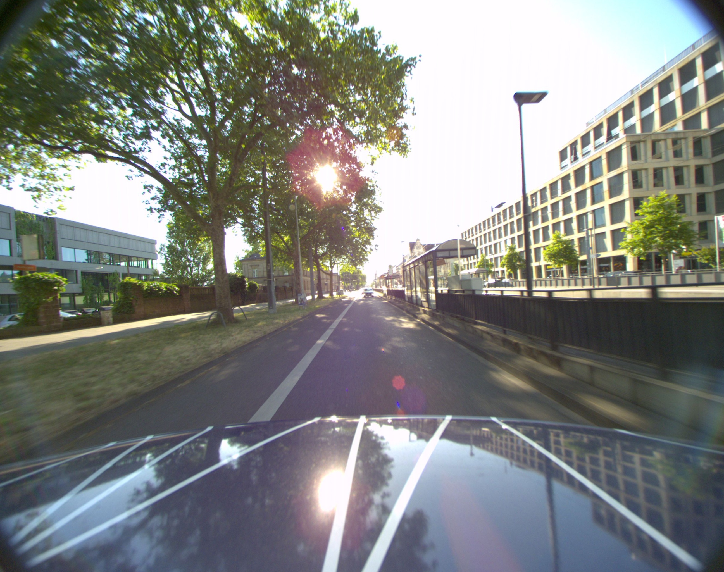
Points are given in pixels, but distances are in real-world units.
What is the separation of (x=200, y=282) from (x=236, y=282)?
1536 centimetres

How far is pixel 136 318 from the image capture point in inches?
665

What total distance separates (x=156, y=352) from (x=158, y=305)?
1508cm

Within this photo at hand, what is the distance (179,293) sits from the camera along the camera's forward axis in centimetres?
2135

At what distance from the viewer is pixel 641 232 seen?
983 inches

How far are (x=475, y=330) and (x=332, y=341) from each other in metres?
4.11

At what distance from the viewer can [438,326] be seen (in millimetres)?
9174

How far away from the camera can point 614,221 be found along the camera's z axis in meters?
36.2

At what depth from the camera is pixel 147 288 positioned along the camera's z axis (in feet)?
58.6

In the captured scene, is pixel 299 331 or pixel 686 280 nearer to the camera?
pixel 299 331

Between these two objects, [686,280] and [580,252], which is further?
[580,252]

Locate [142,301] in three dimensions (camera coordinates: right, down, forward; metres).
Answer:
(-15.11, 0.84, 17.36)

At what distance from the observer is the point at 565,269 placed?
4531 cm

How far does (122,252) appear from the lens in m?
52.6

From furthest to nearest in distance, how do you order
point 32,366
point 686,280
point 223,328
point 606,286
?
point 606,286
point 686,280
point 223,328
point 32,366

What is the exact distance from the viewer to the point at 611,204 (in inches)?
1436

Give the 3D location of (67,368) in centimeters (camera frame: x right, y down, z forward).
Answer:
(-685, 184, 588)

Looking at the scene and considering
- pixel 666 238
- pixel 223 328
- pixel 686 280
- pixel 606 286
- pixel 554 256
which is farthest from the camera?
pixel 554 256

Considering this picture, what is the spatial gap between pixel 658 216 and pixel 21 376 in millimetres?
42866

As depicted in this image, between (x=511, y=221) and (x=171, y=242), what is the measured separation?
69442 millimetres

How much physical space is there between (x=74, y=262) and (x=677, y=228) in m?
81.1

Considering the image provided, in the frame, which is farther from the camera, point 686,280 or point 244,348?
point 686,280

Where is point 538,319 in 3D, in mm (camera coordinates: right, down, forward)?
(2952, 520, 4298)
